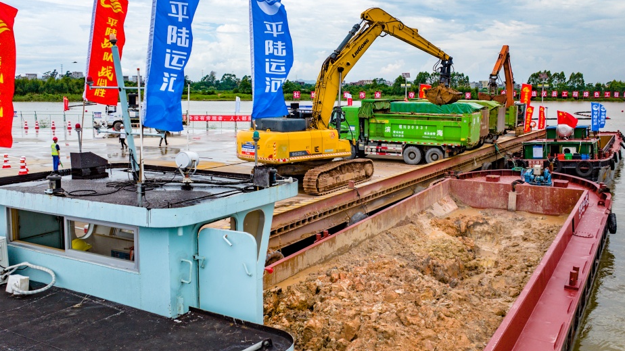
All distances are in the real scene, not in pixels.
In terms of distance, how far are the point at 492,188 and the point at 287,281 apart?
27.6 ft

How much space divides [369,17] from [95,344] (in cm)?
1460

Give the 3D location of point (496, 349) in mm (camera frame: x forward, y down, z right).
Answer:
(5304, 1741, 1835)

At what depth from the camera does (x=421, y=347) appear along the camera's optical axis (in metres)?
6.27

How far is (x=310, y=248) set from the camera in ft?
29.2

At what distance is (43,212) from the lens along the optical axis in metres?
5.10

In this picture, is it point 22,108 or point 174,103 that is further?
point 22,108

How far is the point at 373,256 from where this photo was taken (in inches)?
388

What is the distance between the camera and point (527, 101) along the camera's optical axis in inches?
1205

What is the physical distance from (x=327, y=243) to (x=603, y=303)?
5454mm

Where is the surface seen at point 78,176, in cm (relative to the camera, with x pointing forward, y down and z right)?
(635, 0, -270)

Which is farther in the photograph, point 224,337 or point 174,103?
point 174,103

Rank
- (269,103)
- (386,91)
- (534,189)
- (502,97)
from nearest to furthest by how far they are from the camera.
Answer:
1. (269,103)
2. (534,189)
3. (502,97)
4. (386,91)

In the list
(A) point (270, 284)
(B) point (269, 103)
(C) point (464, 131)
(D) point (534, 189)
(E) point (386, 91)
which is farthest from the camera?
(E) point (386, 91)

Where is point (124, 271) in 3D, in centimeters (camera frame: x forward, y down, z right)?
(476, 83, -162)

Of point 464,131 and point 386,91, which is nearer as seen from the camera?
point 464,131

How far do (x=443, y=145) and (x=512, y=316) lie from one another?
1279cm

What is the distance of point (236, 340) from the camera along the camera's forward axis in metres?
4.26

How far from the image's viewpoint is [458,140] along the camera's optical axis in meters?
18.0

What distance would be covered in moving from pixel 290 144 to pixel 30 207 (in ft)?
25.2

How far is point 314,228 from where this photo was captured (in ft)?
36.1

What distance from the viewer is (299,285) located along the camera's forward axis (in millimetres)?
7708

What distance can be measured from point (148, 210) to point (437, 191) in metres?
10.9
